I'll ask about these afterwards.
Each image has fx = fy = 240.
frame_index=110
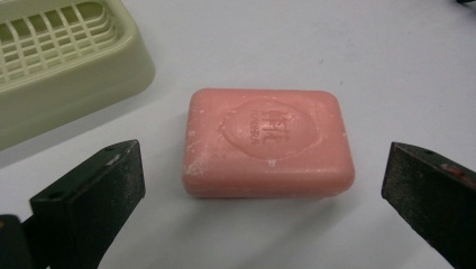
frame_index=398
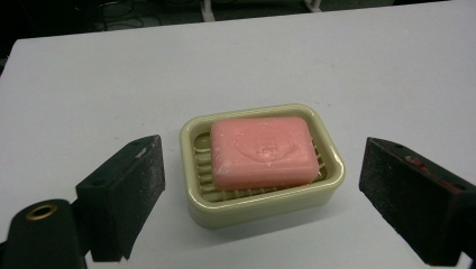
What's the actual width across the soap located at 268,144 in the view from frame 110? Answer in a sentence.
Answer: Edge to edge, the soap located at 268,144 in the view from frame 110 spans 5.1 cm.
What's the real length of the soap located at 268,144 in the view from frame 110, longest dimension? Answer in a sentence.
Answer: At its longest, the soap located at 268,144 in the view from frame 110 measures roughly 7.2 cm.
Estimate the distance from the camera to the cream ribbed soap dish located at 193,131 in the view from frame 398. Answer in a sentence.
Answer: The camera is separated from the cream ribbed soap dish located at 193,131 in the view from frame 398 by 20.1 cm.
